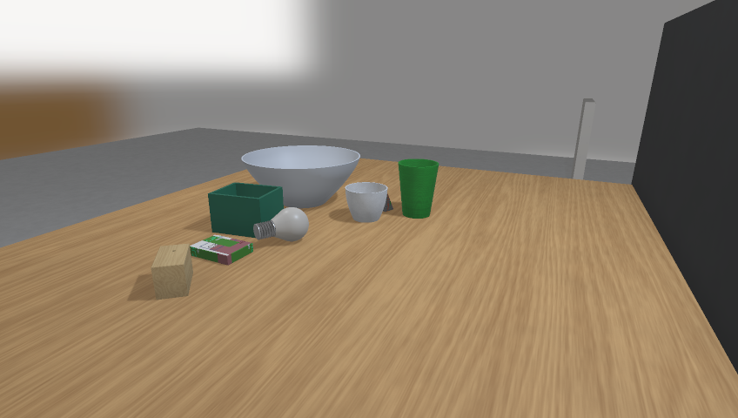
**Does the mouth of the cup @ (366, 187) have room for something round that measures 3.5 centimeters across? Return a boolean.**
true

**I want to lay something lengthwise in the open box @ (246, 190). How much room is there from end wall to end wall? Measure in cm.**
about 8.5 centimeters

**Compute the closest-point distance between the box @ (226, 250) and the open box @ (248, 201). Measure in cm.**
about 3.8 centimeters

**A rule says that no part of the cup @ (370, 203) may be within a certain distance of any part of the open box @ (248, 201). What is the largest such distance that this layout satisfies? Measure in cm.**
about 11.0 centimeters

